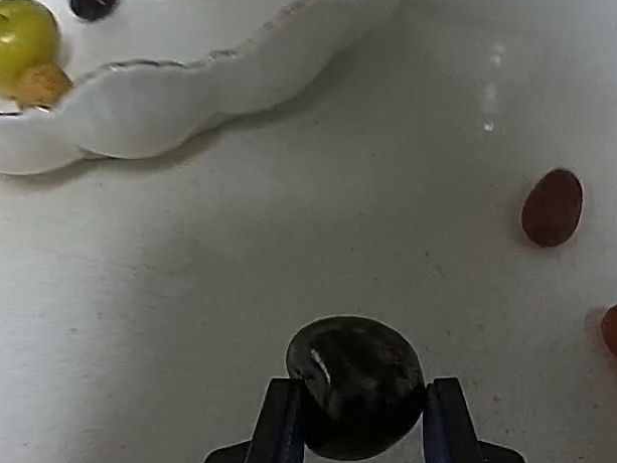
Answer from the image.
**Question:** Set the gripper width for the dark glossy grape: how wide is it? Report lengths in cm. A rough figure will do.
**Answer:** 2 cm.

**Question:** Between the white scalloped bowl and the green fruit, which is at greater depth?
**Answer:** The green fruit.

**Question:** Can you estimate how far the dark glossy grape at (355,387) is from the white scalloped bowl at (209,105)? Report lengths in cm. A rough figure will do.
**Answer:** 12 cm.

